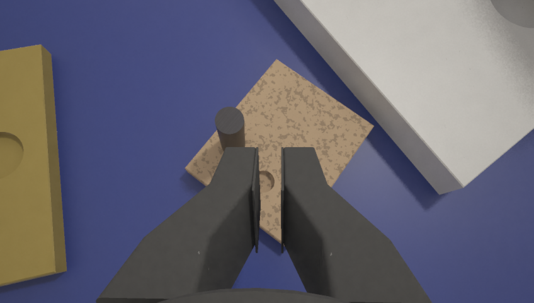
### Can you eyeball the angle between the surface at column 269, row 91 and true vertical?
90 deg

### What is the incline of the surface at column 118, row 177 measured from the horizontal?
0 deg

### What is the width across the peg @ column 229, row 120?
11 mm

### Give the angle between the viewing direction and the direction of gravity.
16 deg

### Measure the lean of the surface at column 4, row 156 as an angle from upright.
90 deg

